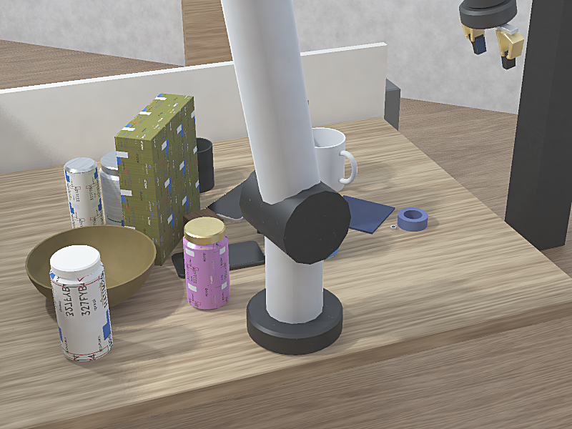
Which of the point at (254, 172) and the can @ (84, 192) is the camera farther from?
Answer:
the can @ (84, 192)
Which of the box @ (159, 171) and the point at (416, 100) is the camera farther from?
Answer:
the point at (416, 100)
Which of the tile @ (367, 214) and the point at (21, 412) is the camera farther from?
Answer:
the tile @ (367, 214)
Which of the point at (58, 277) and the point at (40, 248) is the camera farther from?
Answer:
the point at (40, 248)
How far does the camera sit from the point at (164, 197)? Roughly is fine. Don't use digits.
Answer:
one hundred forty centimetres
